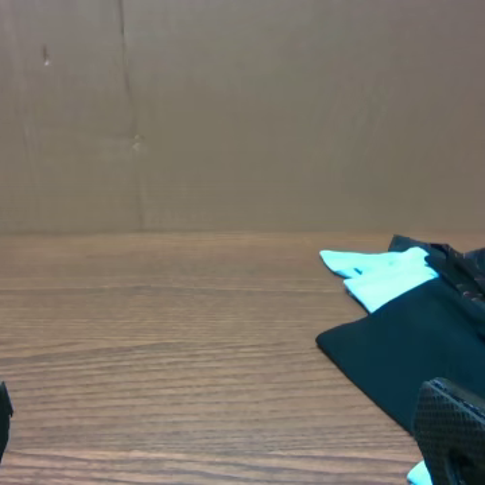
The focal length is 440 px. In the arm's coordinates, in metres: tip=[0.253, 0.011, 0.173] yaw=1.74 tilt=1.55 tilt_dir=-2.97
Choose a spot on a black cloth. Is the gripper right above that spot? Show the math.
Black cloth: at (414, 344)
Spot straight below the gripper: below the image
Offset right in the image ≈ 0.170 m
Offset up in the image ≈ 0.232 m
Image right, in the arm's axes = (cos(yaw), sin(yaw)) = (cos(1.74), sin(1.74)) = (-0.168, 0.986)
Image up, in the arm's axes = (-sin(yaw), cos(yaw)) = (-0.986, -0.168)
Move = offset right × image right + offset up × image up = 0.170 × (-0.168, 0.986) + 0.232 × (-0.986, -0.168) = (-0.257, 0.129) m
New position = tip + move = (0.253, 0.011) + (-0.257, 0.129) = (-0.004, 0.140) m
Distance to move = √((-0.257)² + 0.129²) = 0.288 m
Lined up (within 0.02 m)? 0.288 ≥ 0.02, so no
